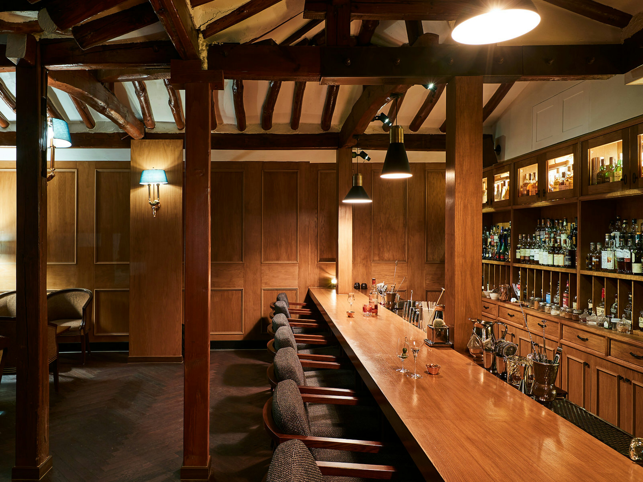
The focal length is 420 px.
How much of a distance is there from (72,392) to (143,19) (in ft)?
13.4

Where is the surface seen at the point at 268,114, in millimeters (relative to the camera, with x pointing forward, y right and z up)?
(5883, -758, 1791)

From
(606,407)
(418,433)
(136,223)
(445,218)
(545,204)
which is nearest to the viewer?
(418,433)

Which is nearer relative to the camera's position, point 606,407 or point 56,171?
point 606,407

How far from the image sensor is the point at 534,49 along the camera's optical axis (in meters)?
2.99

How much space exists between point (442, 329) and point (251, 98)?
428cm

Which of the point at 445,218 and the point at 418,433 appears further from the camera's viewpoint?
the point at 445,218

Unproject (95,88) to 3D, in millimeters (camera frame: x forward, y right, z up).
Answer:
(4094, -2229, 1504)

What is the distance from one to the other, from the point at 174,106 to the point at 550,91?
4657 mm

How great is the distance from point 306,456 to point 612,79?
4208 mm

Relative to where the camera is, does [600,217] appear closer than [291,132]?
Yes

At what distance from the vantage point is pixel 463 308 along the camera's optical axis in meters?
2.90

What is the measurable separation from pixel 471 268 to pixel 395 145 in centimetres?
139

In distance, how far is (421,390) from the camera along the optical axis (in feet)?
7.20

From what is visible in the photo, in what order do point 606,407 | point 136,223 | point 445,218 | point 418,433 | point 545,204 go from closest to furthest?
point 418,433 → point 445,218 → point 606,407 → point 545,204 → point 136,223

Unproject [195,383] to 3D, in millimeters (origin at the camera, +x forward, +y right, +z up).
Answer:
(2971, -903, -1017)

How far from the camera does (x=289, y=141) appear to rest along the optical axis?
627 centimetres

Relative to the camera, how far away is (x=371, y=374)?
7.97 ft

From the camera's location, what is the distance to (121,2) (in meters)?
2.39

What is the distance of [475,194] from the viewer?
2887 millimetres

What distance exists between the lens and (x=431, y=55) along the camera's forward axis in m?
2.96

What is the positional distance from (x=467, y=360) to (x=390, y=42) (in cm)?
355

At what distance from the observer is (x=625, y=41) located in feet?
9.88
